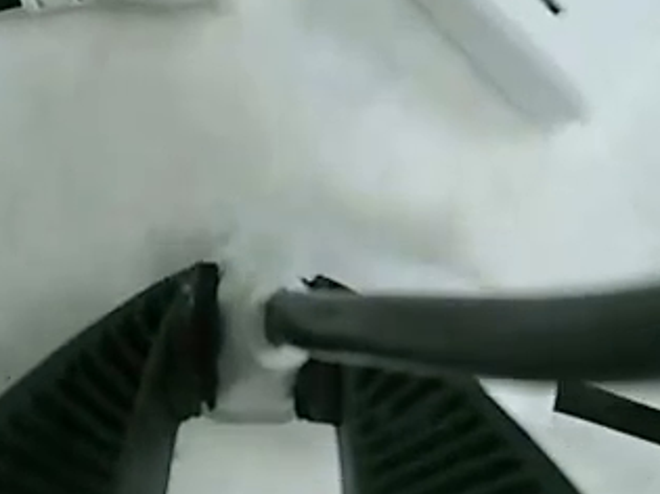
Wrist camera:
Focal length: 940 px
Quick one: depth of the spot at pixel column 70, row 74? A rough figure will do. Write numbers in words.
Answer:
seven inches
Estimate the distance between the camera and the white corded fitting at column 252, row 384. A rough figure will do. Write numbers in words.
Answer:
five inches
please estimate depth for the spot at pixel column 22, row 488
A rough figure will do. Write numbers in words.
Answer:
four inches
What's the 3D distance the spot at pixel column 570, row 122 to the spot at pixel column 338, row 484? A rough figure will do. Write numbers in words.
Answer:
three inches
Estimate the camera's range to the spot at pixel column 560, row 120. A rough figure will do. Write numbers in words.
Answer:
six inches
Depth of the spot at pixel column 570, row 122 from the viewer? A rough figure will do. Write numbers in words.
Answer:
six inches
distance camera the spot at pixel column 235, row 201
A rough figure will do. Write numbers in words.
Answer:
seven inches
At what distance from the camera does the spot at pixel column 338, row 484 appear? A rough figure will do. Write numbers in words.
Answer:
six inches
